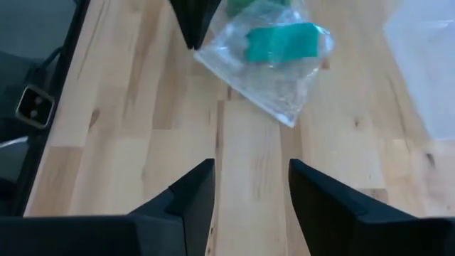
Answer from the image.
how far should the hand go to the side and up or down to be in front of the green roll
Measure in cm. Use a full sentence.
Aligning the claw with the green roll in the gripper frame takes 6.9 cm to the right and 5.7 cm up.
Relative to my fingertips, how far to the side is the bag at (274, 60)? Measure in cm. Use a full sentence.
The lateral offset of the bag from the gripper fingertips is 5.5 cm to the right.
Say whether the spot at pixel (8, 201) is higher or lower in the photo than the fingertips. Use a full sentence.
The spot at pixel (8, 201) is lower in the photo.
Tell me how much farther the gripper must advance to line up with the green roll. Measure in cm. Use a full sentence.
Counting only the direction the gripper points, the green roll is ahead of the jaw tips by 29.0 cm.
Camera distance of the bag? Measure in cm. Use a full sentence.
Looking through the camera, the bag is about 35.7 cm away.
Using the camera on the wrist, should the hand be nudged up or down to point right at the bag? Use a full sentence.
Going by the hand-eye camera, the hand must shift toward the bag up.
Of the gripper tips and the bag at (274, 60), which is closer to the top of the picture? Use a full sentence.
The bag at (274, 60) is nearer the top of the picture than the gripper tips.
